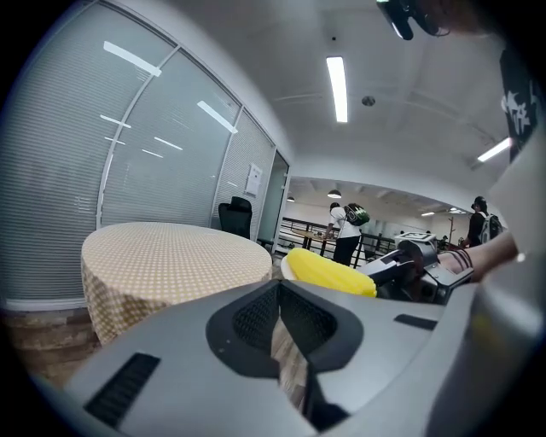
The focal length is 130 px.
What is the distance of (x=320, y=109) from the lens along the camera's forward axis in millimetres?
2162

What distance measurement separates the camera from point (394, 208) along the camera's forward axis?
297.3 centimetres

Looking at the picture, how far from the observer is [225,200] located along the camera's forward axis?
62.92 inches

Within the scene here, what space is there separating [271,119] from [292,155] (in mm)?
1186

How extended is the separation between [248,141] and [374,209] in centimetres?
376.1

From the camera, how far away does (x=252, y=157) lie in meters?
1.888

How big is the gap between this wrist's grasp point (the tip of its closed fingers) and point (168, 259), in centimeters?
50.7

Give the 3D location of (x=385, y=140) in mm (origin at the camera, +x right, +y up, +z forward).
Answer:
(2658, 1865, 2240)

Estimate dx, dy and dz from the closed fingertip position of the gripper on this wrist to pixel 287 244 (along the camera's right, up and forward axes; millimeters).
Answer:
(368, -728, 3624)

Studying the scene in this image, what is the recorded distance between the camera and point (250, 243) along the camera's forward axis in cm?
93.1

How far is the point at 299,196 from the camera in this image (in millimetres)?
4210

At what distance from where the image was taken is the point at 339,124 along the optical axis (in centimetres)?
244.2

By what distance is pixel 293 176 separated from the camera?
10.644ft

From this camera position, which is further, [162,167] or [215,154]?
[215,154]

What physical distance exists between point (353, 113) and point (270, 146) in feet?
6.321

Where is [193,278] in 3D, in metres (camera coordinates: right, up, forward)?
(-0.250, -0.188, 0.339)

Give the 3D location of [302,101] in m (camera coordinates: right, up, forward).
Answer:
(0.518, 2.141, 1.873)

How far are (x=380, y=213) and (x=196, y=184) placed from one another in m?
4.397

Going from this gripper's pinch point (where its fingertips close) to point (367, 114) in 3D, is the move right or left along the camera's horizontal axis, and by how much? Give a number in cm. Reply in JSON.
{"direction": "right", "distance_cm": 187.4}

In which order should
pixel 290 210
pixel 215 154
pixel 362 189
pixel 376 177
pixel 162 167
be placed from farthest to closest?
pixel 290 210
pixel 362 189
pixel 376 177
pixel 215 154
pixel 162 167

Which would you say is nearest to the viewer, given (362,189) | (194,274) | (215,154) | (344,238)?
(194,274)

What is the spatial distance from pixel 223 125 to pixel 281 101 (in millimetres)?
1484

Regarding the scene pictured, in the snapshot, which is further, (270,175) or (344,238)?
(270,175)

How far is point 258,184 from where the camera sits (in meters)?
2.143

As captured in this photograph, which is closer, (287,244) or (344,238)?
(344,238)

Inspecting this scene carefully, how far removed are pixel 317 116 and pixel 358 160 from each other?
54.54 inches

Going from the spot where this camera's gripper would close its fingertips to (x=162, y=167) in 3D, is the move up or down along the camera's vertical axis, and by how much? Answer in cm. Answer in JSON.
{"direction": "up", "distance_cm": 47.9}
